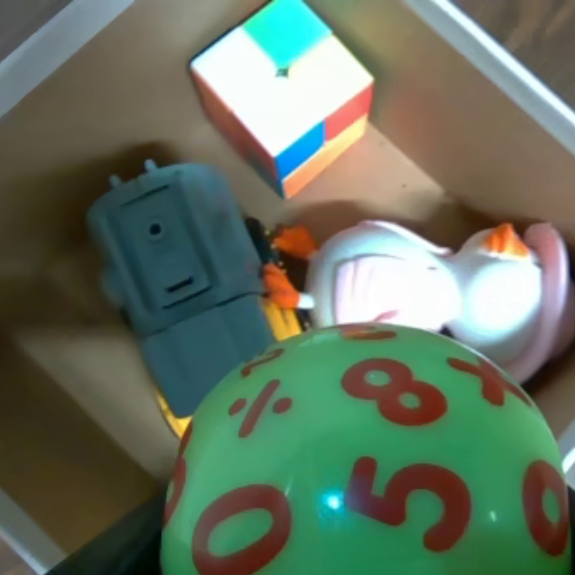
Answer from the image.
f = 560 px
A tray lid slides in from the camera's right side. Which is hidden first: the multicoloured puzzle cube at (282, 90) or the grey toy truck? Answer: the multicoloured puzzle cube
Which way should the camera turn, left or right, for the grey toy truck to still be visible after whatever is at the centre of the current view has left the frame? Answer: left
If the camera faces along -z, as in OpenGL, which would have the smaller z coordinate, the grey toy truck or the green ball? Answer: the grey toy truck
If the multicoloured puzzle cube at (282, 90) and the green ball were slid sideways until both sat on one line of sight from the camera, which would block the view of the other, the green ball or the multicoloured puzzle cube at (282, 90)? Answer: the green ball
If a horizontal line sweeps up the photo from its bottom edge, which would it touch first, the green ball or the grey toy truck? Answer: the green ball
